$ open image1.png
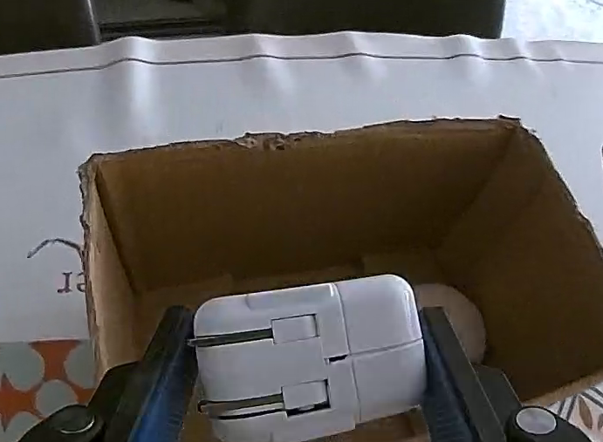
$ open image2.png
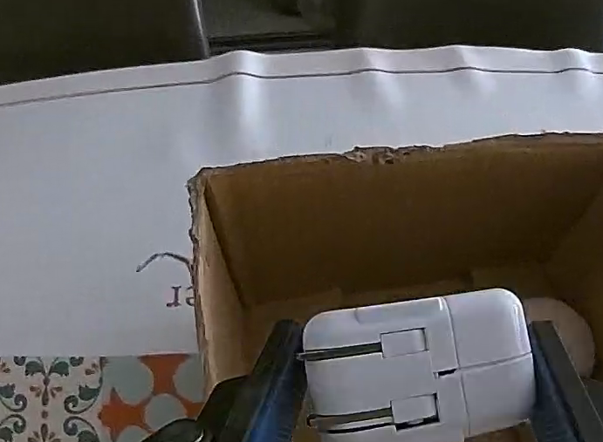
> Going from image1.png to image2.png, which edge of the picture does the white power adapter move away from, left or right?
left
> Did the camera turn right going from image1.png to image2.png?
no
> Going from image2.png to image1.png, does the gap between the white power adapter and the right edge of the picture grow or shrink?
grow
